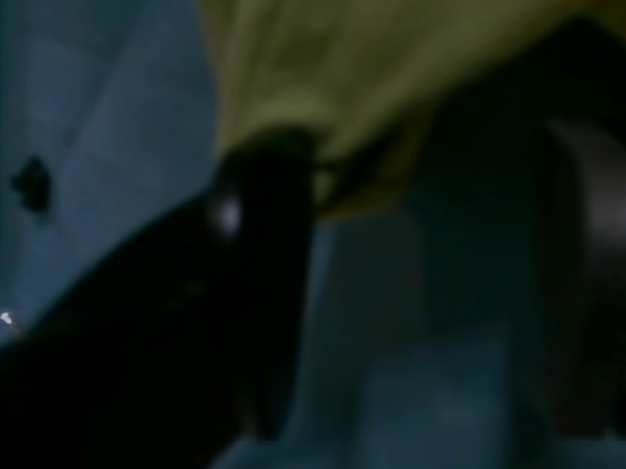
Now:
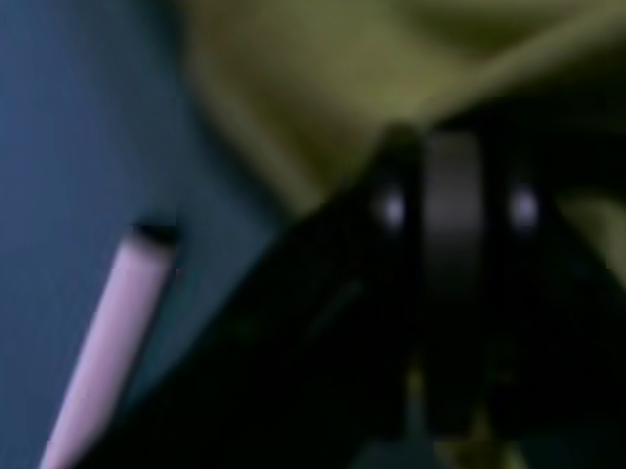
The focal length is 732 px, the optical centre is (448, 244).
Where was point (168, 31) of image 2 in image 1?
out of view
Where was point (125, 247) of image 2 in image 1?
out of view
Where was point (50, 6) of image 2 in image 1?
out of view
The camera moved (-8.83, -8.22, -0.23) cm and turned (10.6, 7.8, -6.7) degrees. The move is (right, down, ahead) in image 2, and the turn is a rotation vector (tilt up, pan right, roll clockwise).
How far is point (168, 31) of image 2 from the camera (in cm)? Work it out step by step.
Match in image 1: out of view, so can't triangulate
Depth by eye ≈ 24.2 cm
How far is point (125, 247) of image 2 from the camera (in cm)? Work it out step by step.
Match in image 1: out of view, so can't triangulate
Depth by eye ≈ 23.4 cm
